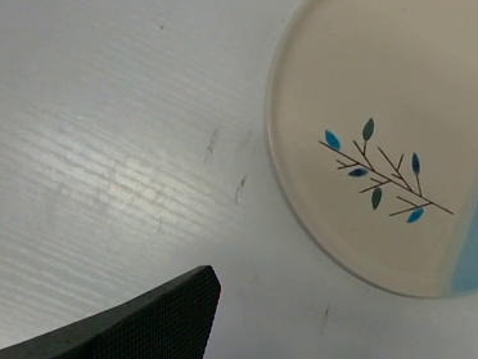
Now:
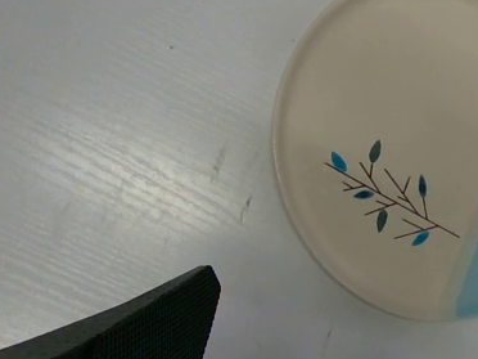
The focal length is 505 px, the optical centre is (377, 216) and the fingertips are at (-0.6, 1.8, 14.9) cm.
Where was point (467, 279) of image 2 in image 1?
[461, 256]
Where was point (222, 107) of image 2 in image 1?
[215, 87]
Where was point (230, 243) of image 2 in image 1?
[226, 223]
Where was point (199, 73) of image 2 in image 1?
[191, 54]
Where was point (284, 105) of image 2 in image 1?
[277, 85]
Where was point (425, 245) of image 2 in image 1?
[420, 221]
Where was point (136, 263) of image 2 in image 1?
[132, 243]
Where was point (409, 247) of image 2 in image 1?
[404, 224]
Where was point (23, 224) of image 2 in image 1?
[15, 206]
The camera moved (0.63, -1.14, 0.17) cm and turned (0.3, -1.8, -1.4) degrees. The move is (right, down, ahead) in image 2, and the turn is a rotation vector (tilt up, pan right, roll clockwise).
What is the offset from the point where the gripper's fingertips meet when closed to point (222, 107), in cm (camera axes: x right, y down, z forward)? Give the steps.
In image 1: (215, 87)
Lens distortion: small
Without the rotation = (215, 87) rotated by (-0.3, 1.8, 1.4) degrees = (236, 87)
Disparity in y = 87 - 107 = -20 px
Pixels from centre = 87 - 216 = -129 px
Depth = (focal length * move down - pixels from centre * move ahead) / disparity = (505 * (-1.14) - (-129) * 0.17) / (-20) = (-575.7 - (-21.93)) / (-20) = -553.77 / (-20) = 27.7 cm
Right of the camera = (x - centre x) * depth / focal length = (222 - 377) * 27.7 / 505 = -8.5 cm
Down from the camera = (y - centre y) * depth / focal length = (107 - 216) * 27.7 / 505 = -6.0 cm
From the fingertips = (right, down, depth) - fingertips = (-8.5, -6.0, 27.7) - (-0.6, 1.8, 14.9) = (-7.9, -7.8, 12.8) cm
Between the fingers? no
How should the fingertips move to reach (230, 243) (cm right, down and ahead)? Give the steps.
In image 1: (226, 223)
Lens distortion: small
Without the rotation = (226, 223) rotated by (-0.3, 1.8, 1.4) degrees = (243, 222)
Disparity in y = 222 - 243 = -21 px
Pixels from centre = 222 - 216 = 6 px
Depth = (focal length * move down - pixels from centre * move ahead) / disparity = (505 * (-1.14) - 6 * 0.17) / (-21) = (-575.7 - 1.02) / (-21) = -576.72 / (-21) = 27.5 cm
Right of the camera = (x - centre x) * depth / focal length = (230 - 377) * 27.5 / 505 = -8.0 cm
Down from the camera = (y - centre y) * depth / focal length = (243 - 216) * 27.5 / 505 = 1.5 cm
From the fingertips = (right, down, depth) - fingertips = (-8.0, 1.5, 27.5) - (-0.6, 1.8, 14.9) = (-7.4, -0.3, 12.6) cm
Between the fingers? no
